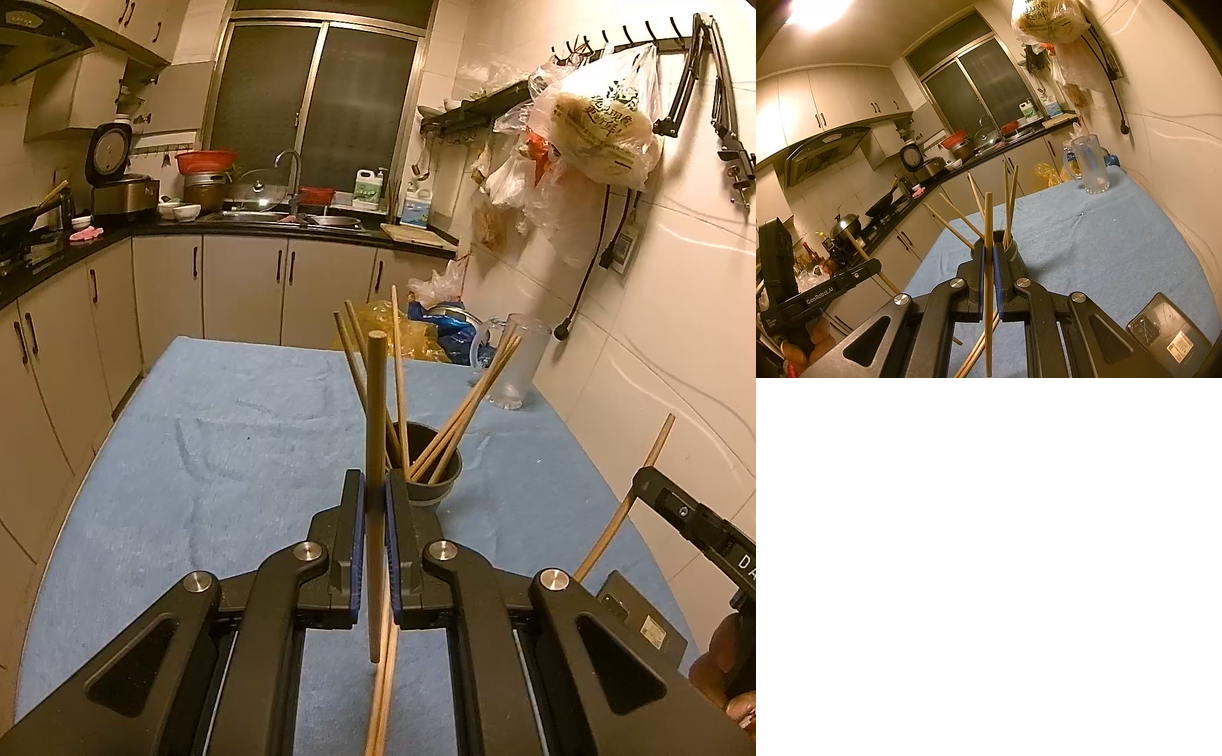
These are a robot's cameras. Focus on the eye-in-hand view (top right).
(1) How much distance separates the camera from the cup near (1012, 250) (centimeters)? Digits only.
Solution: 28.6
(2) depth check: the spot at (947, 96) beyond the spot at (977, 218)?
Solution: Yes
(3) Estimate, in the real 3D scene, the distance from the spot at (1005, 76) to the cup near (1012, 250). Give it in centimeters. Digits only.
Solution: 205.8
(4) What's the camera depth reading for the spot at (890, 290) (centimeters)? Digits only.
Solution: 92.7
(5) Which of the two, the spot at (1043, 58) or the spot at (863, 215), is further from the camera?
Solution: spot at (863, 215)
